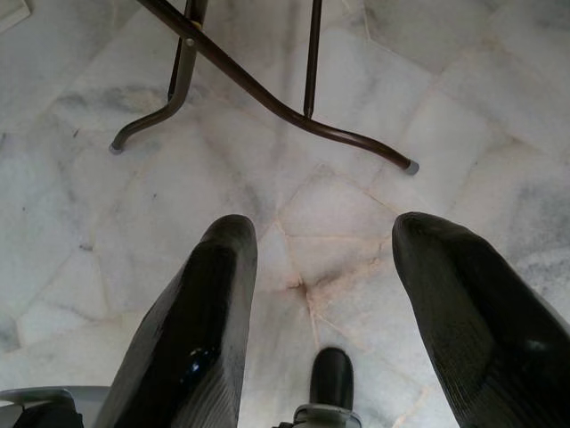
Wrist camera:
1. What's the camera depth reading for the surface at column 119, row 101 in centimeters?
Around 85.4 cm.
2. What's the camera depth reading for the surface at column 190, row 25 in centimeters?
Around 43.2 cm.
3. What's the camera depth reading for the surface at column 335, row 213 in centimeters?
Around 69.8 cm.
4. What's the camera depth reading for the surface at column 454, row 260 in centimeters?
Around 6.9 cm.
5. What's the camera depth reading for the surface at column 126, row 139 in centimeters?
Around 76.1 cm.
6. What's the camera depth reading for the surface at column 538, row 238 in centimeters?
Around 63.8 cm.
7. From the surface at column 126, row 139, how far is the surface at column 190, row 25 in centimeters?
Around 40.3 cm.
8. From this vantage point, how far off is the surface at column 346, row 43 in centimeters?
Around 80.6 cm.
